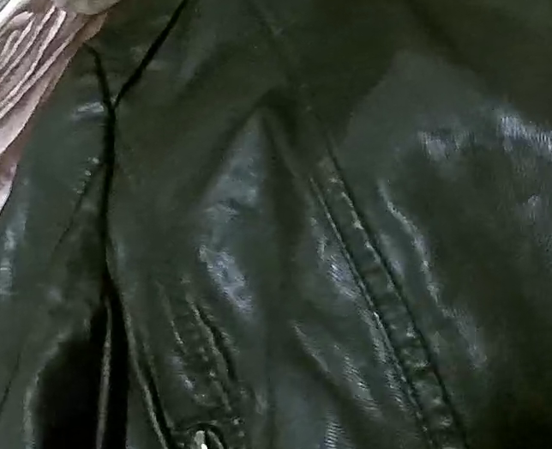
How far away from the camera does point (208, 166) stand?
22.2cm

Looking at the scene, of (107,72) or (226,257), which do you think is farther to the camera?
(107,72)

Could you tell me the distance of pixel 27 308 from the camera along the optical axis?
0.23 meters

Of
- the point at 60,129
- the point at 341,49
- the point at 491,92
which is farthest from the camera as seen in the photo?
the point at 60,129

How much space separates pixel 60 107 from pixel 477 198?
9.46 inches

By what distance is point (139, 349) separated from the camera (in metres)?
0.20

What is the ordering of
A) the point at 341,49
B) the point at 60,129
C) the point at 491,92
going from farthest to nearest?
1. the point at 60,129
2. the point at 341,49
3. the point at 491,92

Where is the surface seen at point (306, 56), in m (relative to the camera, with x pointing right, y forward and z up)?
(0.010, 0.226, 0.074)

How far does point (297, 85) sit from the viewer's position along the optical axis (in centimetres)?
22.0

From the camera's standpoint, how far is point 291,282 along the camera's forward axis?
0.18 metres

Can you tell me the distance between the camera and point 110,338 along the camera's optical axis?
21.2 centimetres

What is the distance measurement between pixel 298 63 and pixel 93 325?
13.9 centimetres

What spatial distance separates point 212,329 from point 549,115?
137 millimetres

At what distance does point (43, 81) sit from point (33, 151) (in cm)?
15.0

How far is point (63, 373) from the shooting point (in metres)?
0.20

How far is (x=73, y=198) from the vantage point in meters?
0.25

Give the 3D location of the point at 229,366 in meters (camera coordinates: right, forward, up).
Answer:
(-0.017, 0.181, -0.048)

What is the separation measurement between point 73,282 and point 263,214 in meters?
0.10

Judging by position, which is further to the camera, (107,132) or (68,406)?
(107,132)

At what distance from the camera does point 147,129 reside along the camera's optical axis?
25.3 centimetres

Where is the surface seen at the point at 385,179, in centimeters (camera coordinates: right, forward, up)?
(3.6, 17.7, 1.6)

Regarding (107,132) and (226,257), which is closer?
(226,257)

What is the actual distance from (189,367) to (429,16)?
0.546ft
